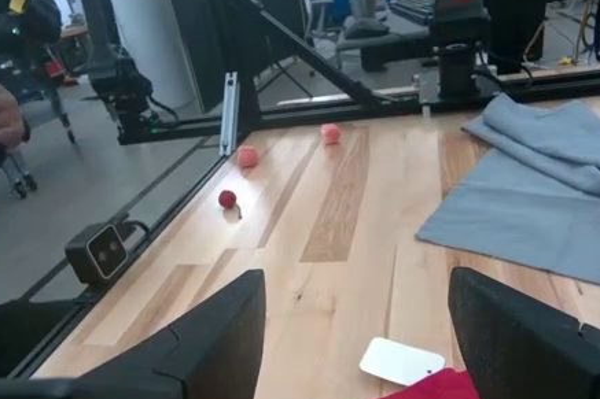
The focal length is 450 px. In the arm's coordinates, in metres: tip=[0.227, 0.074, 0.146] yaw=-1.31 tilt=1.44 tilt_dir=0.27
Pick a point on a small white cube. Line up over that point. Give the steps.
Small white cube: pixel (400, 361)
Where the gripper would land: below the image
Error right in the image ≈ 0.024 m
Error up in the image ≈ 0.122 m
Image right, in the arm's axes = (cos(yaw), sin(yaw)) = (cos(-1.31), sin(-1.31)) = (0.258, -0.966)
Image up, in the arm's axes = (-sin(yaw), cos(yaw)) = (0.966, 0.258)
Move = error right × image right + error up × image up = 0.024 × (0.258, -0.966) + 0.122 × (0.966, 0.258) = (0.124, 0.008) m
New position = tip + move = (0.227, 0.074) + (0.124, 0.008) = (0.351, 0.082) m
Length of the move = √(0.124² + 0.008²) = 0.124 m
Lined up to begin with (within 0.02 m)? 0.124 ≥ 0.02, so no
